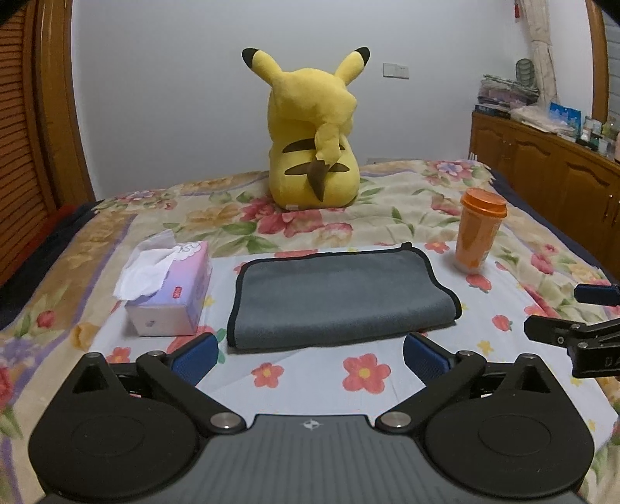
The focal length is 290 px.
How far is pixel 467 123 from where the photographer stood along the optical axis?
5.249 feet

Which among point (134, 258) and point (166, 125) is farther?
point (166, 125)

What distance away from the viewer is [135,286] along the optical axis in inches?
12.75

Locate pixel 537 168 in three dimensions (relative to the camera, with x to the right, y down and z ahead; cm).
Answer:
(119.7, -53.8, 112.8)

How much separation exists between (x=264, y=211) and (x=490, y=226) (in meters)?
0.532

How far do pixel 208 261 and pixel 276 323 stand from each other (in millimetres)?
188

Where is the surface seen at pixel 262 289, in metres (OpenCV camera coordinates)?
(-0.075, 0.030, 0.414)

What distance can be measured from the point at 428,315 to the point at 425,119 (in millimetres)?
1698

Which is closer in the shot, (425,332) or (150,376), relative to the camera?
(150,376)

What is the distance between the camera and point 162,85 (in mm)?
1231

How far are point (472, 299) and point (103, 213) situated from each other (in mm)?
951

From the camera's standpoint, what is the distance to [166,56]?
1134 millimetres

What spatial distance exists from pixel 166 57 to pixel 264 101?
0.667 meters

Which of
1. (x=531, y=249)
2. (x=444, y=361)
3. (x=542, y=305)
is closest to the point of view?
(x=444, y=361)

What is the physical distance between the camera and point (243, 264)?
0.489 metres

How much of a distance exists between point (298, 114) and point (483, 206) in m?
0.438

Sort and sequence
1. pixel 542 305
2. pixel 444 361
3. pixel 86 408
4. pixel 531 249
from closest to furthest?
1. pixel 86 408
2. pixel 444 361
3. pixel 542 305
4. pixel 531 249

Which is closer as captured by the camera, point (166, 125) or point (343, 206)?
point (343, 206)

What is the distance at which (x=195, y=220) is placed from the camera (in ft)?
2.291

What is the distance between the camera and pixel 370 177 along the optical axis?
901mm

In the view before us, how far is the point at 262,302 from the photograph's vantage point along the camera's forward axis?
38.6 cm

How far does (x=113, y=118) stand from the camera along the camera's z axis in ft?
4.122

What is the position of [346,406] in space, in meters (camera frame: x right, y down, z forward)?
(0.034, 0.142, 0.273)
